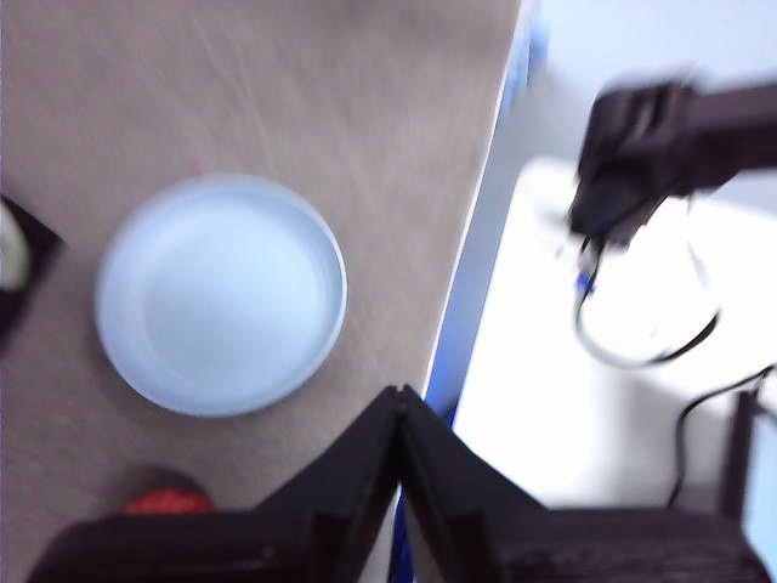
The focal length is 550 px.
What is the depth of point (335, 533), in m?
0.066
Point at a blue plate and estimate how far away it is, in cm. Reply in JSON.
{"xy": [221, 294], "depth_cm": 46.7}
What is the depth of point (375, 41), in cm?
54.9
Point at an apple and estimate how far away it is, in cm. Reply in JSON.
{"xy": [164, 499], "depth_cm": 39.0}
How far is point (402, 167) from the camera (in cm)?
51.3
